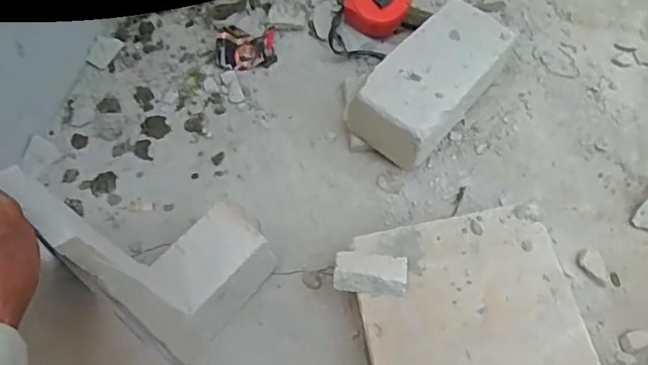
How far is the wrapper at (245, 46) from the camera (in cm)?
74.9
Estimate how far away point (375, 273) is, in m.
0.536
